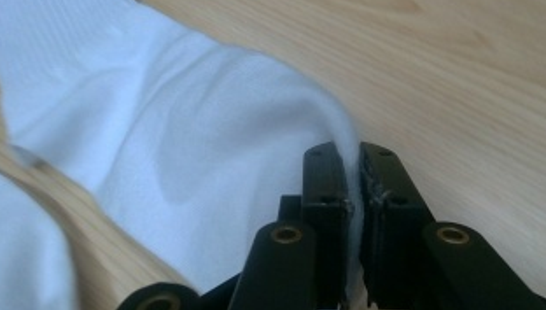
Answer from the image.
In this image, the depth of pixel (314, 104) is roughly 15 cm.
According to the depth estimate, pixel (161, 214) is 15 cm from the camera.
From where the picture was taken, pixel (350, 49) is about 18 cm away.
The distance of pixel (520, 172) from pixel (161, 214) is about 15 cm.
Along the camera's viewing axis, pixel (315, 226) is 8 cm out.
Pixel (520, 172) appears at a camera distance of 15 cm.
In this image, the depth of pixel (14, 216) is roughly 16 cm.
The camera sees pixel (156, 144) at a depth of 16 cm.
